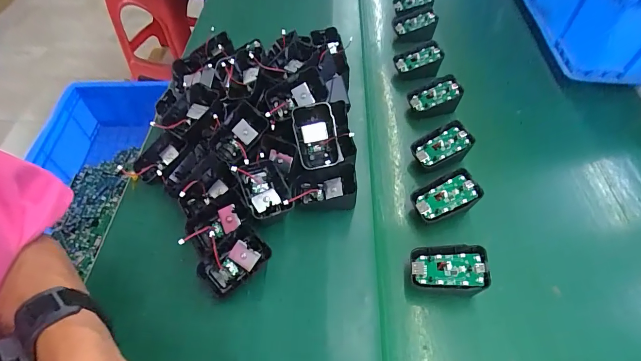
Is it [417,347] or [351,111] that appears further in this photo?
[351,111]

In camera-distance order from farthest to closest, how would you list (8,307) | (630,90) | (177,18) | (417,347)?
(177,18) → (630,90) → (417,347) → (8,307)

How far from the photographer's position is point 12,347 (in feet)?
0.783

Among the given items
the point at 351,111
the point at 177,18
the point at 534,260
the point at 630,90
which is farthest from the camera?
the point at 177,18

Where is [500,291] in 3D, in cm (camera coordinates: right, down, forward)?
(17.9, 11.1, 35.2)

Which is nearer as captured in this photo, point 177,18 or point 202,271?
point 202,271

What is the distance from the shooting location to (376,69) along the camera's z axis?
1.857 ft

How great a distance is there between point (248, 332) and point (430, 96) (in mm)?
379

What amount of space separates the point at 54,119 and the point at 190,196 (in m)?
0.776

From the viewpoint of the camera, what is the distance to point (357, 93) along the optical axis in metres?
0.511

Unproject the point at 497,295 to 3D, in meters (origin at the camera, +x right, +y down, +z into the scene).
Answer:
(0.176, 0.114, 0.351)

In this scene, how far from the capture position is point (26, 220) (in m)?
0.290

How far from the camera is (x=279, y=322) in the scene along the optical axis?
0.326 m

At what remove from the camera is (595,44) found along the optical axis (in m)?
0.506

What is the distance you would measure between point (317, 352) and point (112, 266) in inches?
8.99

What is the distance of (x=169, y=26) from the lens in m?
1.369

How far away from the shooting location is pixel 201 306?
1.103 ft

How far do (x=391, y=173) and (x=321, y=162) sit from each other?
9.2cm

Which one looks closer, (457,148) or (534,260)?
(534,260)

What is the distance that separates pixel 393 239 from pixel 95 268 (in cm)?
31.1

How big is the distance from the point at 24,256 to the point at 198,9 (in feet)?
3.907

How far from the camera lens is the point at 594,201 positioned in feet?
1.366

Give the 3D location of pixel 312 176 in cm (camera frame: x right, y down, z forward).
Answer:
(-0.8, -0.4, 39.9)
